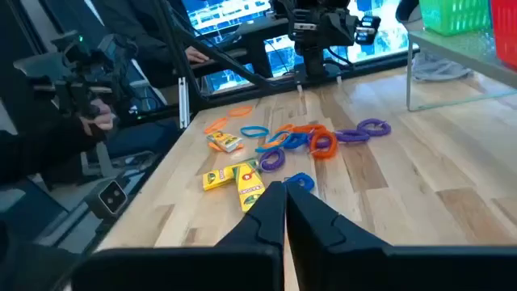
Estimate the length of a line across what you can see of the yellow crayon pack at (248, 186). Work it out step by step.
Real size ~ 3.6 cm
Edges: (238, 189), (262, 184)
Size in pixels = sqrt((262 - 238)**2 + (189 - 184)**2) = 25 px
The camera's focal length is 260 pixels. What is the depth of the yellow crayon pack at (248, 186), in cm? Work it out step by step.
Distance from the camera = focal length * real size / size in pixels = 260 * 3.6 / 25 = 37.4 cm
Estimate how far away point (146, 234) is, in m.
0.364
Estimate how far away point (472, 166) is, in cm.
31.9
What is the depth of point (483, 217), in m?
0.258
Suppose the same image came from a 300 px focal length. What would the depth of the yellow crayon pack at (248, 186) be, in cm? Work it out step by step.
Distance from the camera = focal length * real size / size in pixels = 300 * 3.6 / 25 = 43.2 cm
